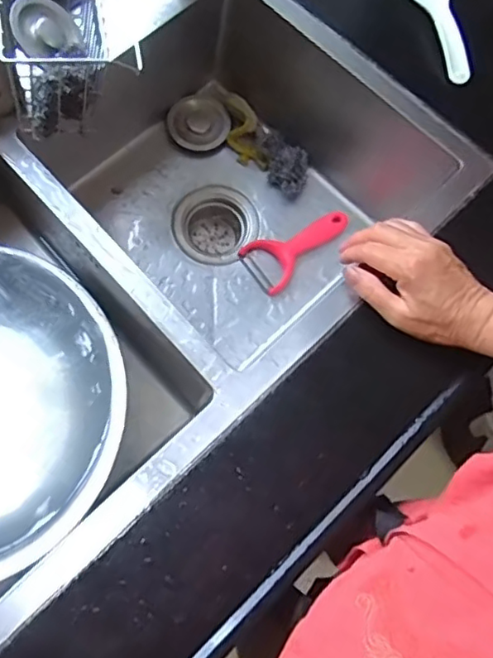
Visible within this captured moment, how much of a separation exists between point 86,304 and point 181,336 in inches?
6.11

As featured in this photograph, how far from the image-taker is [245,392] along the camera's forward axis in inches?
19.75

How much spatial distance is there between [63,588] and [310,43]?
0.56 m

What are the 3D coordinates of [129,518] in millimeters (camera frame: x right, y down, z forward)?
(-96, 145, 467)

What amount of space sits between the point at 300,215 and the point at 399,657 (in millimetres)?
551

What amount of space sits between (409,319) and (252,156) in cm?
34.3

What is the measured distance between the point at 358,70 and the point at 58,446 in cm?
48.3

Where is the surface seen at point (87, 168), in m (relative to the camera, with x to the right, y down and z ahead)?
(-0.242, -0.243, 0.821)

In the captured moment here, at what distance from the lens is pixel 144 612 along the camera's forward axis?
0.45 metres

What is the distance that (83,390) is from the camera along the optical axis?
1.863 ft

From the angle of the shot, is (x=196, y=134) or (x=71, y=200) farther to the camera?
(x=196, y=134)

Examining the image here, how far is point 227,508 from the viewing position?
48.0 centimetres

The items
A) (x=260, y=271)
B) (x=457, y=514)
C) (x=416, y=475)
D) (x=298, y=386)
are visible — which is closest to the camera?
(x=457, y=514)

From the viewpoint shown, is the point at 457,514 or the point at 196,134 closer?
the point at 457,514

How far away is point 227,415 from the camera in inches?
19.52

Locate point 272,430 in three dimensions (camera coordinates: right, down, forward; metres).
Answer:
(0.015, 0.079, 0.497)

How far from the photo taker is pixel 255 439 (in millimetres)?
492

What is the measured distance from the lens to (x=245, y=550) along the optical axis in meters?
0.48

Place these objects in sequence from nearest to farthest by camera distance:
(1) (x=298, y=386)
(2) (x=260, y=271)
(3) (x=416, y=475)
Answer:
(1) (x=298, y=386), (2) (x=260, y=271), (3) (x=416, y=475)

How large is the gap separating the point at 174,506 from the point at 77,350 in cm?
19.4

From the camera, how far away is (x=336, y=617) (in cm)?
30.3

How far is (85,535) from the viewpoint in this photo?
0.48 metres

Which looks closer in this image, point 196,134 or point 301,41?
point 301,41
